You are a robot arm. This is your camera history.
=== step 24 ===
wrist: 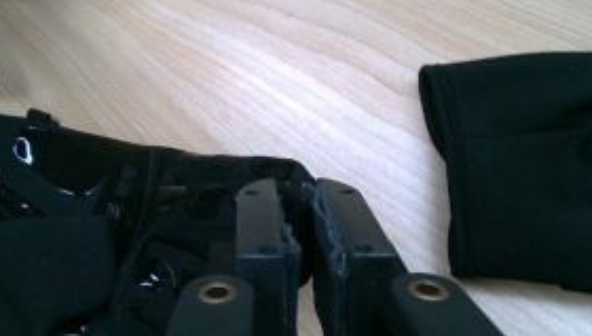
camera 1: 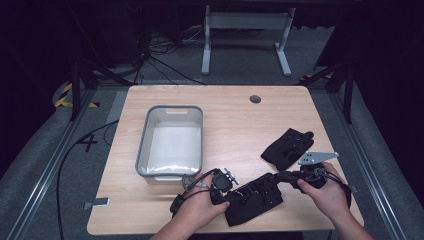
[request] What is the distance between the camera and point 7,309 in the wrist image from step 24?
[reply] 16.0 centimetres.
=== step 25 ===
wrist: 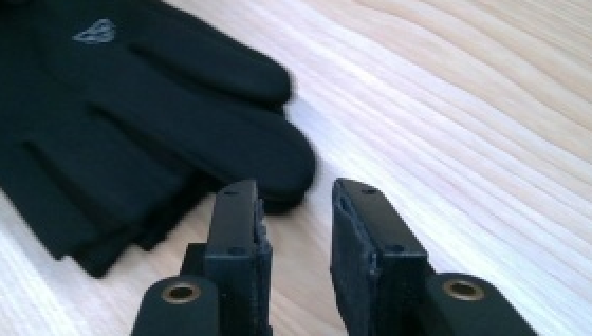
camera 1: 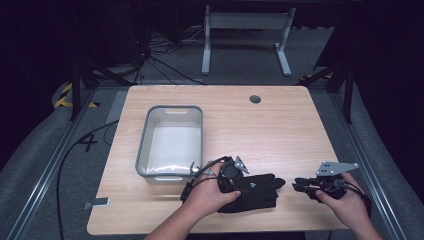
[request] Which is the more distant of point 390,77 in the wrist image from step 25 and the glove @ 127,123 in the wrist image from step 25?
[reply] Point 390,77 in the wrist image from step 25.
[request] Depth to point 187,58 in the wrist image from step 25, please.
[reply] 17.0 centimetres.
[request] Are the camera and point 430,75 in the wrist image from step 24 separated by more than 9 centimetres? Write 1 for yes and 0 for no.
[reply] 1
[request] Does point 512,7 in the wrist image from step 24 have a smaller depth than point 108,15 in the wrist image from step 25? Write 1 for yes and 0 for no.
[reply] 0
